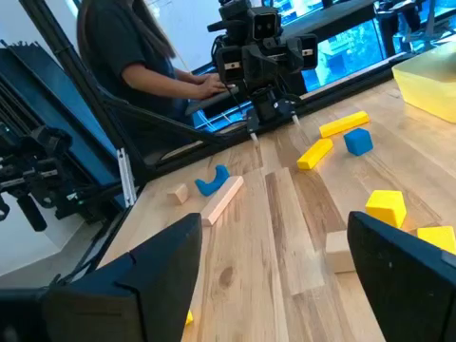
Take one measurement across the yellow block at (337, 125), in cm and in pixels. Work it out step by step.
Real size ≈ 9.1 cm
Endpoints: (320, 132), (367, 115)
Size in pixels = √((367 − 320)² + (132 − 115)²) = 50 px
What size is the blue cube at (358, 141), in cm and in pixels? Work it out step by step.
Real size ≈ 3.8 cm
Endpoints: (347, 147), (370, 136)
Size in pixels = √((370 − 347)² + (147 − 136)²) = 25 px
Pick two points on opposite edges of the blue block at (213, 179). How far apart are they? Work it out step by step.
Real size ≈ 6.4 cm
Endpoints: (200, 189), (227, 171)
Size in pixels = √((227 − 200)² + (189 − 171)²) = 32 px
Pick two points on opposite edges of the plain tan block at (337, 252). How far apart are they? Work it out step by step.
Real size ≈ 3.9 cm
Endpoints: (332, 232), (342, 272)
Size in pixels = √((342 − 332)² + (272 − 232)²) = 41 px
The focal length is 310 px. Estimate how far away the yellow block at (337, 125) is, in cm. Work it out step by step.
Distance = focal length × real size / size in pixels = 310 × 9.1 / 50 = 56.4 cm
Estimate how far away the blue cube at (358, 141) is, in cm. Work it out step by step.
Distance = focal length × real size / size in pixels = 310 × 3.8 / 25 = 47.1 cm
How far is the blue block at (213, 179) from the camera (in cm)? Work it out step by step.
Distance = focal length × real size / size in pixels = 310 × 6.4 / 32 = 62.0 cm
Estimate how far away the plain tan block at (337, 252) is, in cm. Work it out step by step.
Distance = focal length × real size / size in pixels = 310 × 3.9 / 41 = 29.5 cm
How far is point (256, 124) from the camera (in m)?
0.742
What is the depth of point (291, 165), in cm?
55.2
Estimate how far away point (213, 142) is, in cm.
77.4
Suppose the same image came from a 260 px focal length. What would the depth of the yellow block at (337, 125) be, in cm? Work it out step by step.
Distance = focal length × real size / size in pixels = 260 × 9.1 / 50 = 47.3 cm
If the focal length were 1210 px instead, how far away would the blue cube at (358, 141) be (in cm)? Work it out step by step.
Distance = focal length × real size / size in pixels = 1210 × 3.8 / 25 = 183.9 cm
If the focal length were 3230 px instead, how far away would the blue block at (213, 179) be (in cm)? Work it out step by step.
Distance = focal length × real size / size in pixels = 3230 × 6.4 / 32 = 646.0 cm
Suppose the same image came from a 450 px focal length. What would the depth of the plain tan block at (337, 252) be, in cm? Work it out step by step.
Distance = focal length × real size / size in pixels = 450 × 3.9 / 41 = 42.8 cm
